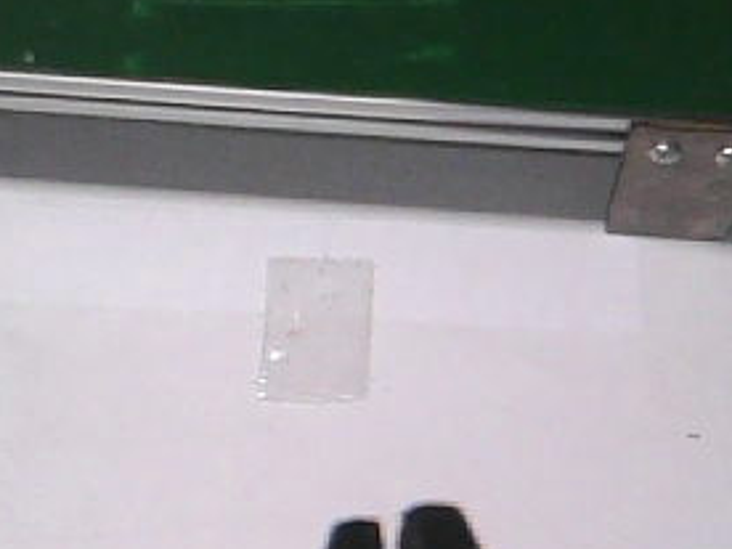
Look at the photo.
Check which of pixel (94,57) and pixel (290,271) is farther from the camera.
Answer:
Pixel (290,271).
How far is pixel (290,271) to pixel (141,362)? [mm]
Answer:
48 millimeters.
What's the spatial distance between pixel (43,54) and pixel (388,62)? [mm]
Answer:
84 millimeters.
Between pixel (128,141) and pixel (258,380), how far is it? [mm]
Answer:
83 millimeters.
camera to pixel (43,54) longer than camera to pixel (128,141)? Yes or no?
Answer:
No.
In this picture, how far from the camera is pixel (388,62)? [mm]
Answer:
310 millimeters.
